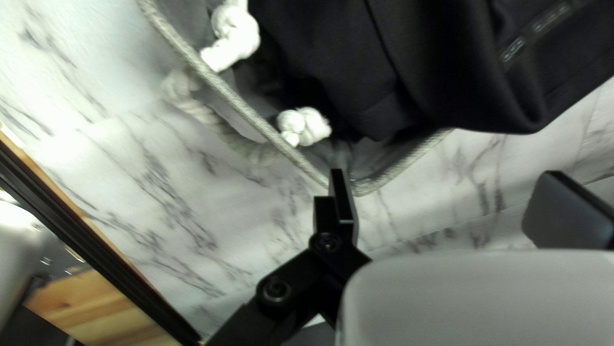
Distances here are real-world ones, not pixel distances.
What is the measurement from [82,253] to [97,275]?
58mm

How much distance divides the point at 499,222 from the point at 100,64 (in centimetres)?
53.7

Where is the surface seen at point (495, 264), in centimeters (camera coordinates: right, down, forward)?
(4.5, 2.0, 7.6)

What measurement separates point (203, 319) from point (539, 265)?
1.742 ft

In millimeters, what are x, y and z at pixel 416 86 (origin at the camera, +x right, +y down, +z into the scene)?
(74, -55, 211)

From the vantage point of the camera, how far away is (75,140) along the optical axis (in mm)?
312

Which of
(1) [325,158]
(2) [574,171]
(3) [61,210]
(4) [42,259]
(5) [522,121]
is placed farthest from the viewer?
(2) [574,171]

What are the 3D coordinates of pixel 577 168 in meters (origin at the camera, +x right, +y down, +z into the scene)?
(0.378, -0.009, 0.453)

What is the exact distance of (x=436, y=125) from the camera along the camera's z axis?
0.22 m

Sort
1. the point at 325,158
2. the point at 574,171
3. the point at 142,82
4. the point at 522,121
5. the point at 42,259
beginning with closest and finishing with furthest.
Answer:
the point at 522,121
the point at 325,158
the point at 142,82
the point at 42,259
the point at 574,171

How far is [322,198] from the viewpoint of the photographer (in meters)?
0.13

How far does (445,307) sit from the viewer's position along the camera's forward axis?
67 millimetres

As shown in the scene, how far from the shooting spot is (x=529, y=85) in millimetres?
192

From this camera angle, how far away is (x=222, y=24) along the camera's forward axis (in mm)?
214

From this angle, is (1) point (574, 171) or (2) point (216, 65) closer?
(2) point (216, 65)

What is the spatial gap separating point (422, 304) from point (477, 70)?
0.526ft

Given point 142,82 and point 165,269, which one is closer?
point 142,82

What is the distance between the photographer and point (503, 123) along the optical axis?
0.621ft

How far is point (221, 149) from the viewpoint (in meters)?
0.34

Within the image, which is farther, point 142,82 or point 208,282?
point 208,282

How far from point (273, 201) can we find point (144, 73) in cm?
19.2

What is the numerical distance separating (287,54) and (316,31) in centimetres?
2.3

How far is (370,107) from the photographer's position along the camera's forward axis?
221 millimetres
